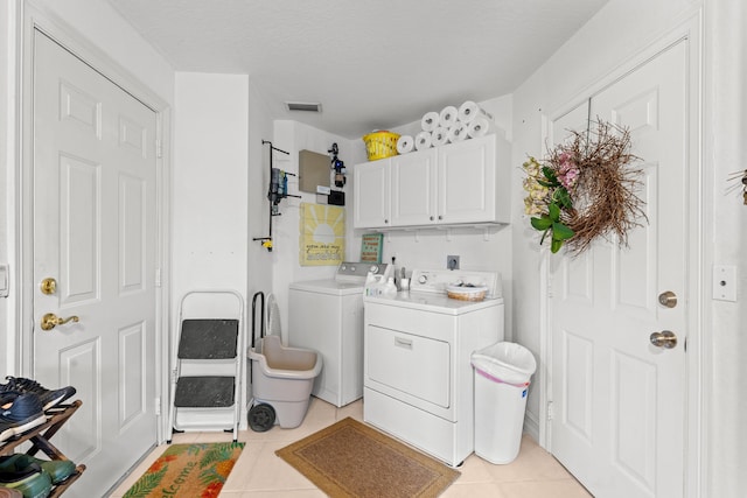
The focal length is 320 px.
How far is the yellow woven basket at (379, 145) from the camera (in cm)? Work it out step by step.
Opposite edges: (362, 137), (399, 137)
Real size ≈ 33.4 cm
Size in pixels = 399 - 362 = 37 px
Distance from the camera = focal length × real size / size in pixels = 320 × 33.4 / 37 = 288.9 cm
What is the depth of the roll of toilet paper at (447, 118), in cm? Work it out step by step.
Opposite edges: (448, 106), (448, 128)
Real size ≈ 17.2 cm
Size in pixels = 128 - 106 = 22 px
Distance from the camera = focal length × real size / size in pixels = 320 × 17.2 / 22 = 250.2 cm
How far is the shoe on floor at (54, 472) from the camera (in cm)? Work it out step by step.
Opposite edges: (30, 459), (74, 463)
Real size ≈ 14.2 cm
Size in pixels = √((74 - 30)² + (463 - 459)²) = 44 px
Distance from the camera = focal length × real size / size in pixels = 320 × 14.2 / 44 = 103.3 cm
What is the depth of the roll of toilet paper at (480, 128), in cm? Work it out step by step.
Opposite edges: (467, 127), (491, 127)
Real size ≈ 17.1 cm
Size in pixels = 491 - 467 = 24 px
Distance from the camera = focal length × real size / size in pixels = 320 × 17.1 / 24 = 228.0 cm
